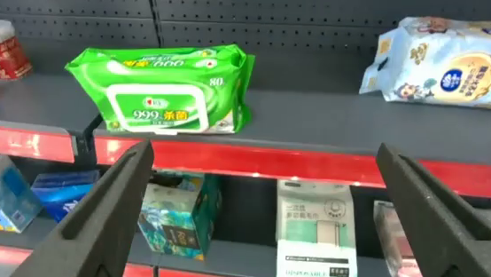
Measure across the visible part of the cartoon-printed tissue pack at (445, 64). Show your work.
Physical span ≈ 11.2 cm
Endpoints: (444, 103), (448, 18)
Apparent span = √((448 - 444)² + (103 - 18)²) = 85 px
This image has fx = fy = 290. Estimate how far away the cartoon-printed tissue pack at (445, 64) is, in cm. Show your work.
Depth = focal length × physical span / apparent span = 290 × 11.2 / 85 = 38.2 cm
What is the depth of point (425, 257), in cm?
9.5
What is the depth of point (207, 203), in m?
0.655
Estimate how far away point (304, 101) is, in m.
0.446
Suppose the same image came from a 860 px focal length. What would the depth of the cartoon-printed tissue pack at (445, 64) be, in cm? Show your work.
Depth = focal length × physical span / apparent span = 860 × 11.2 / 85 = 113.3 cm
